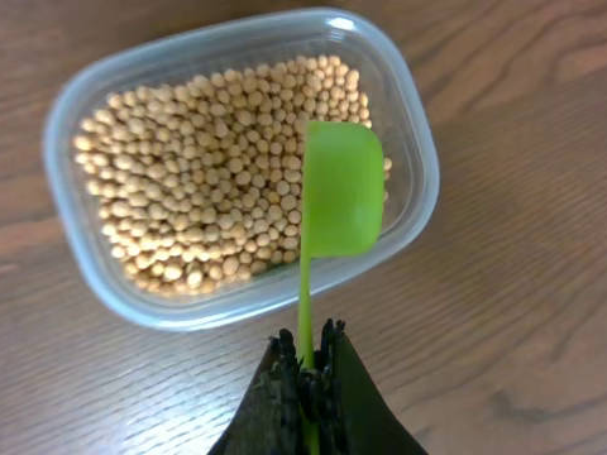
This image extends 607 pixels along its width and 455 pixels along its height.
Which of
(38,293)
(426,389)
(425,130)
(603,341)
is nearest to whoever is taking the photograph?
(425,130)

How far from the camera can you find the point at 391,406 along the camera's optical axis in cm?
25.7

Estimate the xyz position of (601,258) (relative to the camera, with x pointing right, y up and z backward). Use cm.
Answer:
(21.2, -2.2, -29.3)

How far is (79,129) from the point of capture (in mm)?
164

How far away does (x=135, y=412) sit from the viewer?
226 mm

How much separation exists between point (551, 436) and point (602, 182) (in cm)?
18.1

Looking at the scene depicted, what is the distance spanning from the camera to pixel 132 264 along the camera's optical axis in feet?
0.56

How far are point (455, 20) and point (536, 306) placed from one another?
20.1 centimetres

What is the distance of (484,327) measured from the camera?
272mm

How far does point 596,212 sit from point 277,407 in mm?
313

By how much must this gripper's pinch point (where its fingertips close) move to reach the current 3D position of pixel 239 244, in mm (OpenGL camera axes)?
(-27, 27, -92)

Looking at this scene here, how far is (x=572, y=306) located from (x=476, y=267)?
8.0cm

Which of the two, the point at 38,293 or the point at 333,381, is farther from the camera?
the point at 38,293

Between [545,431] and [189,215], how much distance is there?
0.908ft

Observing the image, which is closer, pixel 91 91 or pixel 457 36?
pixel 91 91

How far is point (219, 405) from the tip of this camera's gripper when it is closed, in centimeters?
16.4

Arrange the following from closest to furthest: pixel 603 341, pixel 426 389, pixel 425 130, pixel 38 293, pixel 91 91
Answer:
1. pixel 91 91
2. pixel 425 130
3. pixel 38 293
4. pixel 426 389
5. pixel 603 341

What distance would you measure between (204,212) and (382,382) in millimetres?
158

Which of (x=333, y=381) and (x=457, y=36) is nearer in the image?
(x=333, y=381)

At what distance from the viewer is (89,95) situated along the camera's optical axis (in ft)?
0.53

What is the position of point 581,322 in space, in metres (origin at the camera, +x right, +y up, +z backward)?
(0.194, -0.067, -0.288)

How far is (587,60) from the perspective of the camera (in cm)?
29.6

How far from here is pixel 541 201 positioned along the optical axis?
0.933 ft

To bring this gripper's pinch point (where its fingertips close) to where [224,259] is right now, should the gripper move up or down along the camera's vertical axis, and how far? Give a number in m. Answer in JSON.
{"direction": "up", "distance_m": 0.020}

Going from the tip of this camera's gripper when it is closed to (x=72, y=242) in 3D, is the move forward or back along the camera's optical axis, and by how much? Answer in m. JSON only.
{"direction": "forward", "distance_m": 0.062}

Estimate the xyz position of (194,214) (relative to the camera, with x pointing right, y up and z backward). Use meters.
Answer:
(-0.049, 0.006, -0.183)

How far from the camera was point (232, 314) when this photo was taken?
172mm
